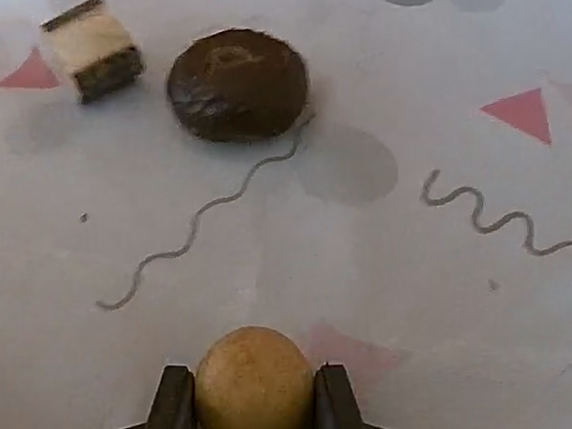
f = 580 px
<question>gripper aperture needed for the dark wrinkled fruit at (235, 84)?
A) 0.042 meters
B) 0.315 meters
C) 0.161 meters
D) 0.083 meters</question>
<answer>A) 0.042 meters</answer>
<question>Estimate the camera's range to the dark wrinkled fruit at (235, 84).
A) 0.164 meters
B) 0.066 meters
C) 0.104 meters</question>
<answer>A) 0.164 meters</answer>
